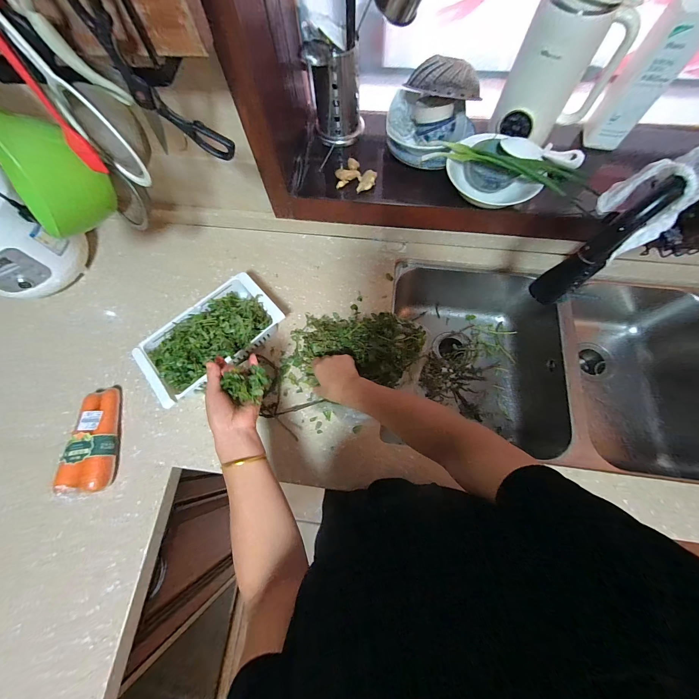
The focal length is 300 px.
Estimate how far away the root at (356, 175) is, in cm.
65.7
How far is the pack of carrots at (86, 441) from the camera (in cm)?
58.0
